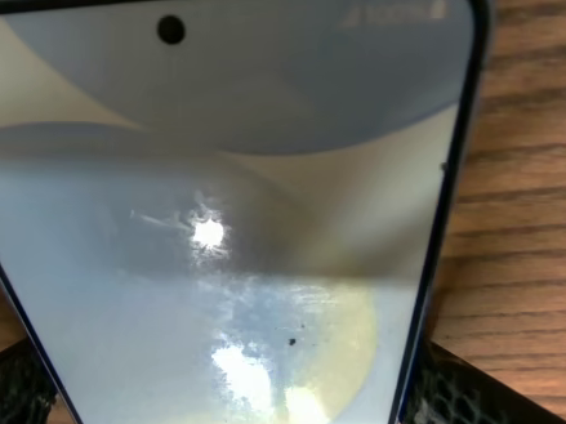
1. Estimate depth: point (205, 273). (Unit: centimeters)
6.9
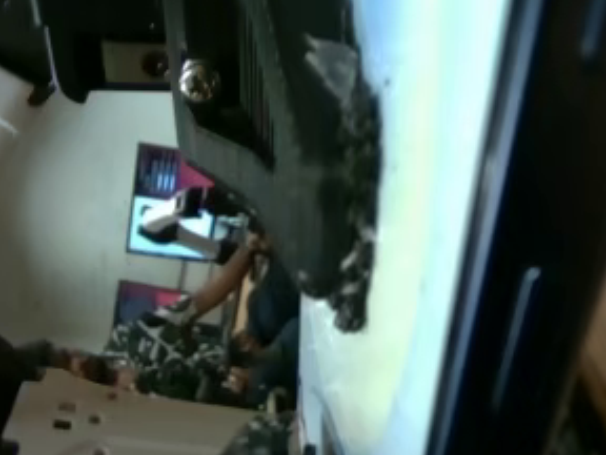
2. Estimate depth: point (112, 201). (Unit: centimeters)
392.0
